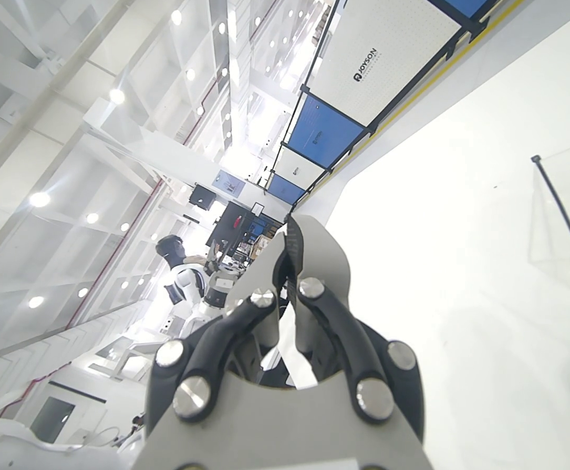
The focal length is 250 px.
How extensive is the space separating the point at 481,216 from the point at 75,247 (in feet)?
21.968

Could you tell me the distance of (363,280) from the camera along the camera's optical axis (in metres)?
0.412

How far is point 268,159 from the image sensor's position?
657.7 cm

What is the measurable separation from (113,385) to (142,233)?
11.657ft

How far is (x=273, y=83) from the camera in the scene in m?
6.456

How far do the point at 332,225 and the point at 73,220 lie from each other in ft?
19.582

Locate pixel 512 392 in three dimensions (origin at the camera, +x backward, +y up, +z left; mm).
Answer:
(-158, -110, -159)

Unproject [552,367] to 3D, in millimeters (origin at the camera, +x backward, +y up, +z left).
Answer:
(-145, -86, -173)

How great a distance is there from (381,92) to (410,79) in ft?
0.968

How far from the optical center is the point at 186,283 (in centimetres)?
169.8

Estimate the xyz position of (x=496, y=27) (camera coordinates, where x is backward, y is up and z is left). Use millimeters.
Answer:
(-1470, 1344, -1377)

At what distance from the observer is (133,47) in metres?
4.433

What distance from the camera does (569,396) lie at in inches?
5.20

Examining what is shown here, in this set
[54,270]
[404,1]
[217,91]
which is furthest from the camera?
[217,91]

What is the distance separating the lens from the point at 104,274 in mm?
5779

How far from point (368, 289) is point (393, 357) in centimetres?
34.3

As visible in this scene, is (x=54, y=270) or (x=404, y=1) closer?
(x=404, y=1)

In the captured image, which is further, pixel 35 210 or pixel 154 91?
pixel 154 91

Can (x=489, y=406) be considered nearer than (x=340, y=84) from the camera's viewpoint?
Yes

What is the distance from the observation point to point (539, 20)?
3.794 ft

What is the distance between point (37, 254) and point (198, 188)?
3.116 meters

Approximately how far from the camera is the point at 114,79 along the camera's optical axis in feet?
14.397

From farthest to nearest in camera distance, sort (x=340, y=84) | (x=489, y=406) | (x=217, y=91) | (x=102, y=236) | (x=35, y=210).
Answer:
(x=217, y=91) > (x=102, y=236) > (x=35, y=210) > (x=340, y=84) > (x=489, y=406)
